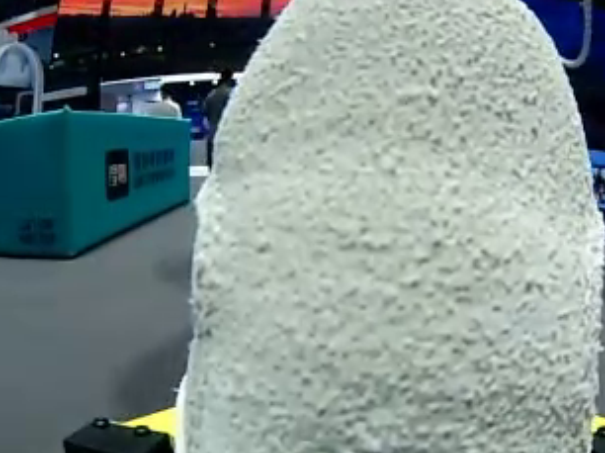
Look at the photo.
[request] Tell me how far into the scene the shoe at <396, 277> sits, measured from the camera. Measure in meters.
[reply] 0.049
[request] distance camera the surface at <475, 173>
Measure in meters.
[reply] 0.051
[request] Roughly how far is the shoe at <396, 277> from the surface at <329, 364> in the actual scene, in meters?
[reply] 0.013
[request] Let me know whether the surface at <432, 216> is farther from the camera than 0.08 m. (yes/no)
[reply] no
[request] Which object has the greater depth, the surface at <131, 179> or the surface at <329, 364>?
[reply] surface at <131, 179>
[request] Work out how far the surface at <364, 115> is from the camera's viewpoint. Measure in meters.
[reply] 0.054
